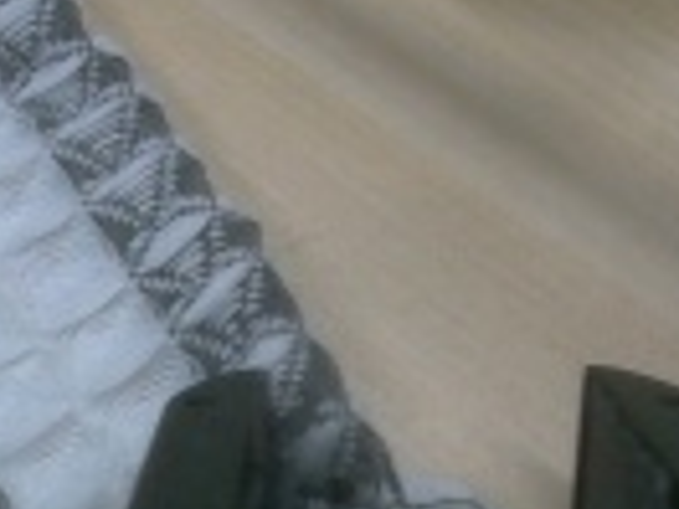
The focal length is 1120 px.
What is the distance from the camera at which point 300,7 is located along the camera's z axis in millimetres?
152

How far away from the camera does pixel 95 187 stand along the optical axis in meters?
0.127

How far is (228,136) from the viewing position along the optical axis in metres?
0.141

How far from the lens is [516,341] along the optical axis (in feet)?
0.405

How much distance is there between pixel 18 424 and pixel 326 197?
0.149 ft

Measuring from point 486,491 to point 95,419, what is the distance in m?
0.041

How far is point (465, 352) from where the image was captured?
4.85 inches

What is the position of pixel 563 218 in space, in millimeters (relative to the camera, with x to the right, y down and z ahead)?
(26, -4, 132)

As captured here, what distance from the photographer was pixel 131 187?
126 mm

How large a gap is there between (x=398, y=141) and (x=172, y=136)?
0.092ft

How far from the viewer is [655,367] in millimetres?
121

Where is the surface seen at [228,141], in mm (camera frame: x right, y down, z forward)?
(-14, -14, 141)

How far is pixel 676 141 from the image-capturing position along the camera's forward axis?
0.450 feet

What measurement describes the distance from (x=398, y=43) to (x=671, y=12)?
0.115 ft

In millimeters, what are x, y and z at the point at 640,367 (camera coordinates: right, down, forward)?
(33, 12, 121)

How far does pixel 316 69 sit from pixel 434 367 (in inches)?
1.77

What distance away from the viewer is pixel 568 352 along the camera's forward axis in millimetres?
122
